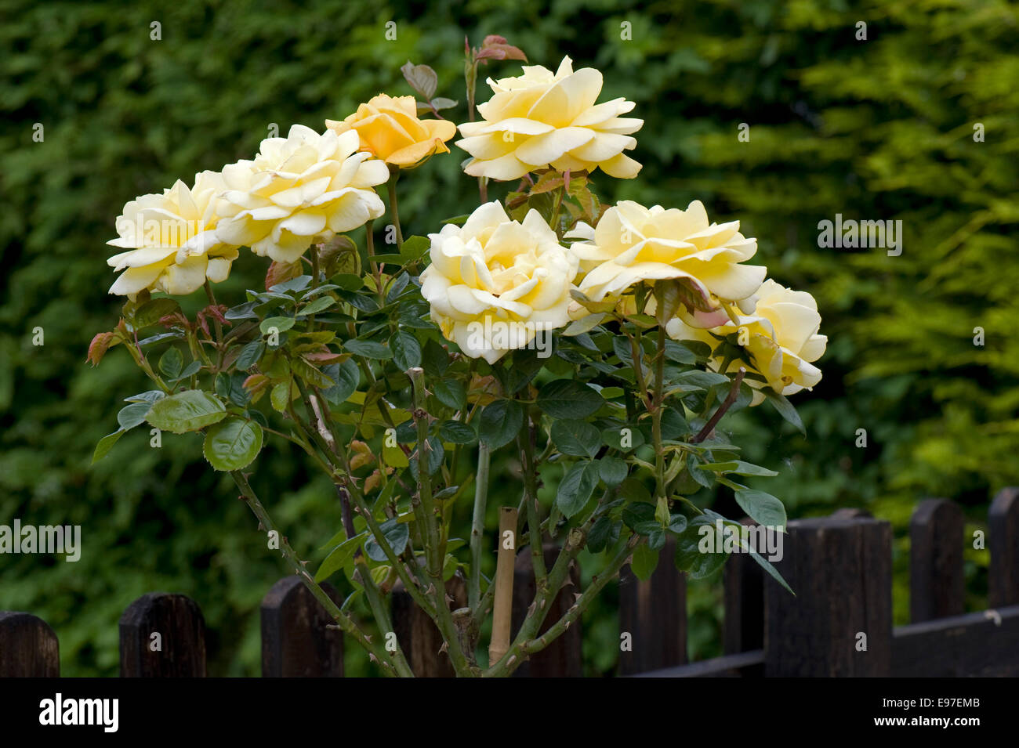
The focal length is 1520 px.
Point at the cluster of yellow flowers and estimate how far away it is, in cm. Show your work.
Pixel: (490, 240)
Edge pixels: (128, 204), (816, 306)
Size in the image = √((816 − 128)² + (306 − 204)²) = 696 px
Actual size ≈ 37.2 cm
Depth = focal length × actual size / size in the image = 1520 × 37.2 / 696 = 81.2 cm
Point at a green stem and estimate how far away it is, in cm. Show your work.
Pixel: (434, 531)
Edge pixels: (413, 366), (458, 675)
Size in the image = √((458 − 413)² + (675 − 366)²) = 312 px
Actual size ≈ 18.1 cm
Depth = focal length × actual size / size in the image = 1520 × 18.1 / 312 = 88.2 cm
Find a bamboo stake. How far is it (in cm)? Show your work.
Pixel: (502, 587)
Edge pixels: (494, 663), (509, 507)
Size in the image = √((509 − 494)² + (663 − 507)²) = 157 px
Actual size ≈ 9.4 cm
Depth = focal length × actual size / size in the image = 1520 × 9.4 / 157 = 91.0 cm
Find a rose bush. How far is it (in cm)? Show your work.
Pixel: (465, 352)
Edge pixels: (109, 261), (797, 424)
Size in the image = √((797 − 109)² + (424 − 261)²) = 707 px
Actual size ≈ 39.1 cm
Depth = focal length × actual size / size in the image = 1520 × 39.1 / 707 = 84.1 cm
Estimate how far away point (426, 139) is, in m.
0.868
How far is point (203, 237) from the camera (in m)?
0.811
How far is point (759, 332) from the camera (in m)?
0.834
